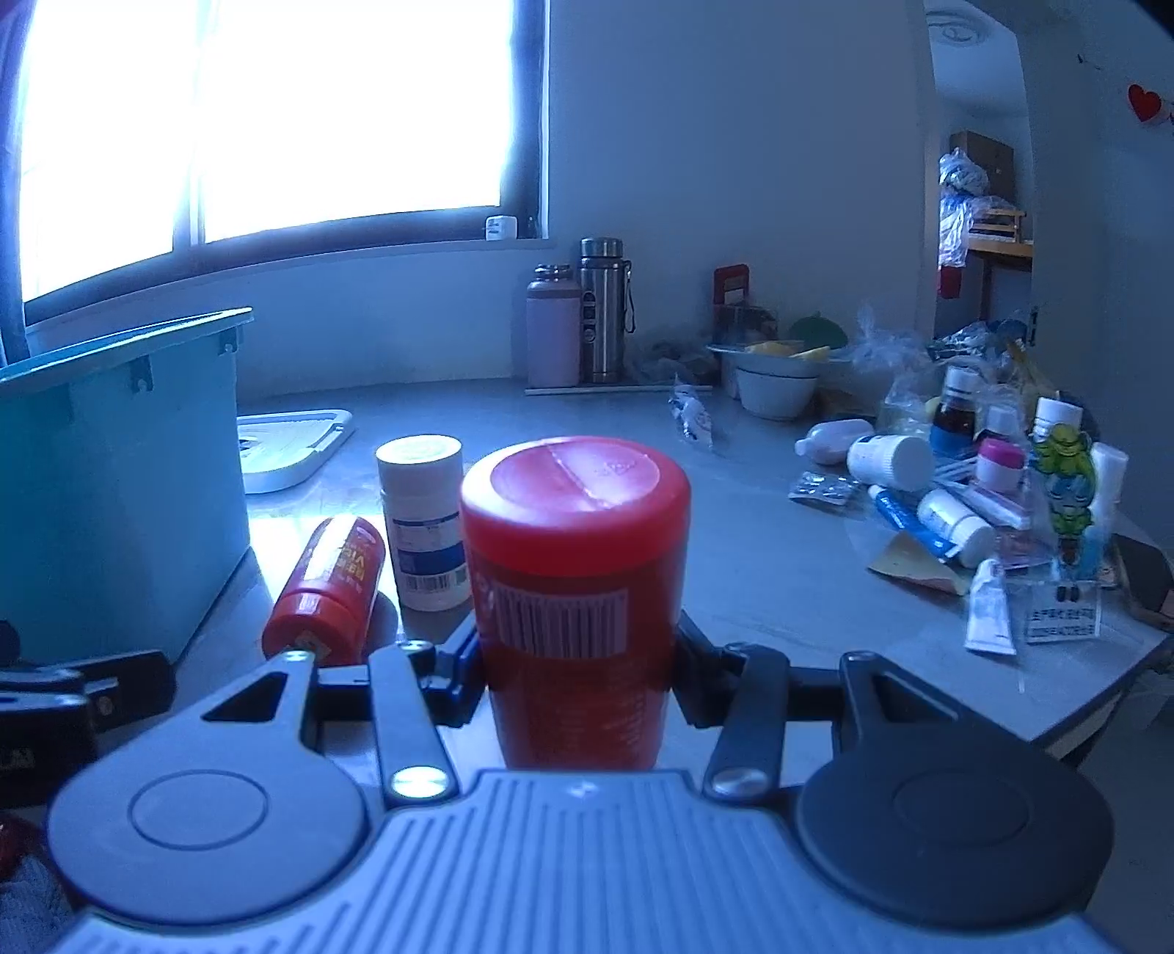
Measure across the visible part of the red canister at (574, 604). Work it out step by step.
Real span: about 3.8 cm
Edge pixels: (474, 604), (680, 604)
Apparent span = 680 - 474 = 206 px
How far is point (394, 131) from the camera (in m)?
0.872
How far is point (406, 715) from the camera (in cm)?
7.2
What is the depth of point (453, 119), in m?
0.885
